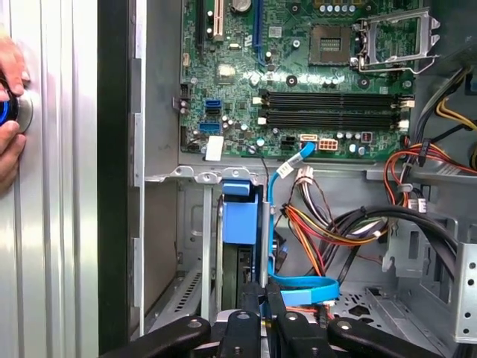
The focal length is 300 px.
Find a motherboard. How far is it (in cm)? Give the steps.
Location: (273, 81)
Edges: (181, 76), (413, 80)
Size in pixels = sqrt((413 - 181)^2 + (80 - 76)^2) = 232 px
Real size: about 24.4 cm
Depth = focal length * real size / size in pixels = 300 * 24.4 / 232 = 31.6 cm
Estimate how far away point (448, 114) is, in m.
0.266
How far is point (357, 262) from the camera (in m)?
0.334
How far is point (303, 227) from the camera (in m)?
0.270
